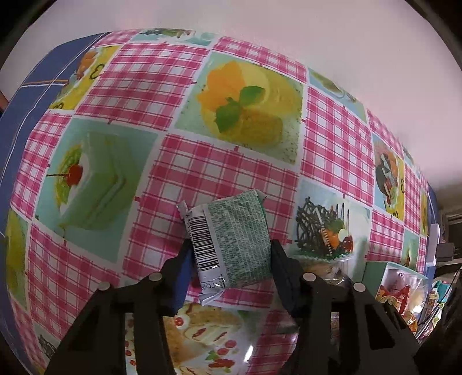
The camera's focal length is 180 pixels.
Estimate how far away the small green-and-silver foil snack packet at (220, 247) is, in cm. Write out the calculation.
True span ≈ 4.8 cm
Opposite edges: (194, 253), (269, 237)
Apparent span = √((269 − 194)² + (253 − 237)²) = 77 px
Distance = focal length × true span ÷ apparent span = 180 × 4.8 ÷ 77 = 11.2 cm
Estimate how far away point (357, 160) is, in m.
0.175
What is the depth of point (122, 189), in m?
0.122
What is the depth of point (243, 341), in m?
0.116
